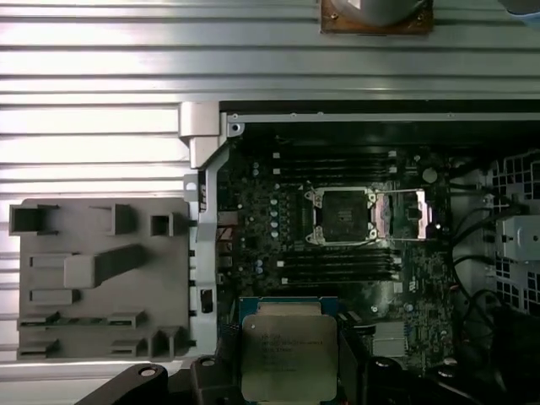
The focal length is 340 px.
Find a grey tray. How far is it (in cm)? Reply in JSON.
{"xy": [170, 262], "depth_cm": 43.9}
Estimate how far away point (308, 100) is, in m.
0.285
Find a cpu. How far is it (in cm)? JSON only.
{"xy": [288, 357], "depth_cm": 14.7}
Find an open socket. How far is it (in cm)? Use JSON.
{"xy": [342, 216], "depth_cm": 43.2}
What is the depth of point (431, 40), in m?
0.467
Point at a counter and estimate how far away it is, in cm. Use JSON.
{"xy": [94, 126], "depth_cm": 44.8}
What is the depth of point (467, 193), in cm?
45.7
